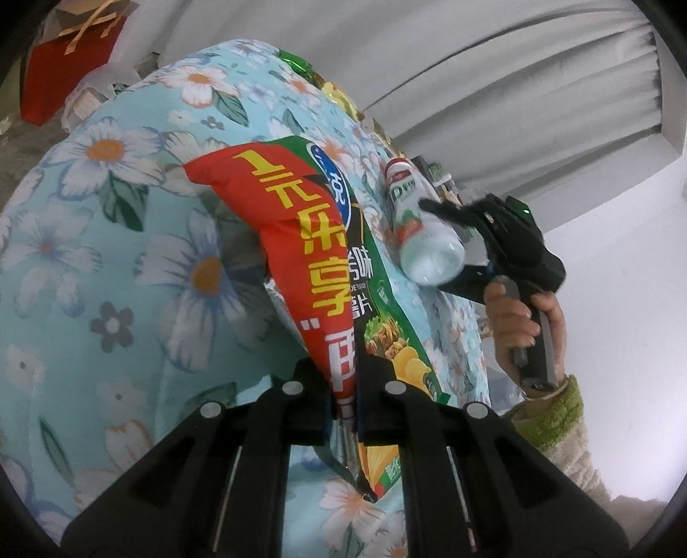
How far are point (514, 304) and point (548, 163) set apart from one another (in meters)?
1.67

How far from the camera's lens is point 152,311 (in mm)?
77

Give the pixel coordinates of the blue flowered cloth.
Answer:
[107,257]

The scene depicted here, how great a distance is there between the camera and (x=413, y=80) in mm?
827

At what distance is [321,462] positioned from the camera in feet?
0.34

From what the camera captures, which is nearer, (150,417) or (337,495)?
(150,417)

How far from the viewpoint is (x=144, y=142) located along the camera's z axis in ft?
0.30

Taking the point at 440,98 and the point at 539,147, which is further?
the point at 539,147

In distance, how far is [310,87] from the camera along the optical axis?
0.27 meters

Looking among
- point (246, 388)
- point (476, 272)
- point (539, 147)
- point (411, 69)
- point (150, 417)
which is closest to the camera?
point (150, 417)

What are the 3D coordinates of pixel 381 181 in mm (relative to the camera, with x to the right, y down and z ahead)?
(47, -115, 319)

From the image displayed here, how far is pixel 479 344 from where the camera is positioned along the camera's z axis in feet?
1.42

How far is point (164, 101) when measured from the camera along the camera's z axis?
0.345 ft

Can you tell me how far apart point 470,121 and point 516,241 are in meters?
1.03

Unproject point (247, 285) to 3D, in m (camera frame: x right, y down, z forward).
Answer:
(-0.045, 0.006, 0.115)

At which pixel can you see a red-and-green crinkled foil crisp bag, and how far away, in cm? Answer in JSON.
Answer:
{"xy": [300, 239], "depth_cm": 9.0}

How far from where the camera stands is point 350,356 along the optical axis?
92mm

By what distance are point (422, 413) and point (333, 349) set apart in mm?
37

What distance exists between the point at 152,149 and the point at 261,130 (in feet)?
0.30
